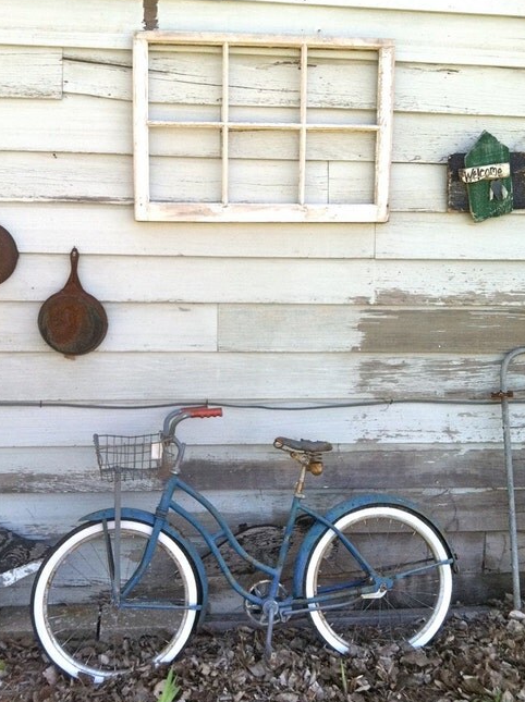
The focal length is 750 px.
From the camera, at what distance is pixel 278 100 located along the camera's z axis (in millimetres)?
3323

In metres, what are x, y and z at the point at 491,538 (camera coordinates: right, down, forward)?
(1.16, 0.94, 3.83)

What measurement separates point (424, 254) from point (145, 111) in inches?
56.3

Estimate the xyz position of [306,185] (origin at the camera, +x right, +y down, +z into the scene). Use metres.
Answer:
(0.20, -0.75, 3.39)

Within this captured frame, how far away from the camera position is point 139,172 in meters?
3.23

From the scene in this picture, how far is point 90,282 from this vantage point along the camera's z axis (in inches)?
133

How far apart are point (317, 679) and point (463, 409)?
1.42 meters

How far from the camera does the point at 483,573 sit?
3841 millimetres

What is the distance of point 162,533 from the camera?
3223 mm

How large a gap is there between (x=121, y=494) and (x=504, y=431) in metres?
1.84

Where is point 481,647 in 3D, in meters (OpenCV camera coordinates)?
(0.99, 1.33, 3.42)

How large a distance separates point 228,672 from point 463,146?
8.45 feet

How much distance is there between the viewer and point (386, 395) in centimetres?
363

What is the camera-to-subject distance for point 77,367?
3426mm

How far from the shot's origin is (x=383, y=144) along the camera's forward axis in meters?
3.35

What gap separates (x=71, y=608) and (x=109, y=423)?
2.96 feet

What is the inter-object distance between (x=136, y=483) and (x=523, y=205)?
224cm

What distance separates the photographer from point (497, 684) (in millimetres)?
3130
